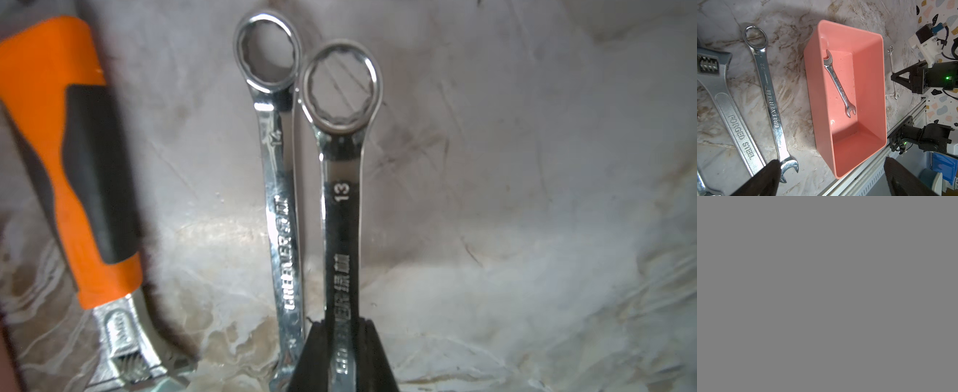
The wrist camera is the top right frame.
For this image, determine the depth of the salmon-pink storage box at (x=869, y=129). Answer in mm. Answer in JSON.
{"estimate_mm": 286}
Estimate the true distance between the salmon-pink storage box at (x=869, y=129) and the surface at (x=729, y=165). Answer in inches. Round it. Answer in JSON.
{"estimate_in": 11}
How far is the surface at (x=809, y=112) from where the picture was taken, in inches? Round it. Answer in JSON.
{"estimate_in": 9}
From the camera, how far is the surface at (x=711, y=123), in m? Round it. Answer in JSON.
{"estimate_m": 0.16}
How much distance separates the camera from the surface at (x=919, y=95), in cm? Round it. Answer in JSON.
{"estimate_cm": 58}
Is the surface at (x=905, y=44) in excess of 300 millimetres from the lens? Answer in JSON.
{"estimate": true}
